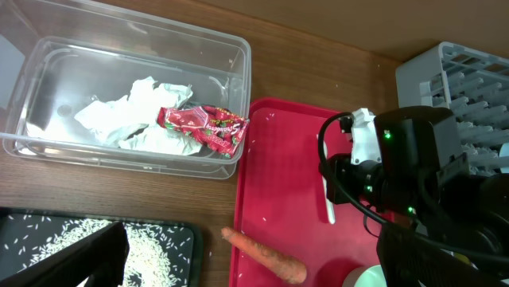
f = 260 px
Say whether the arm needs to shift left or right to align with the white tissue at (163, 140).
left
From the tips of the fingers, how far forward along the approach axis is the white tissue at (163, 140)? A rough figure will do.
about 28 cm
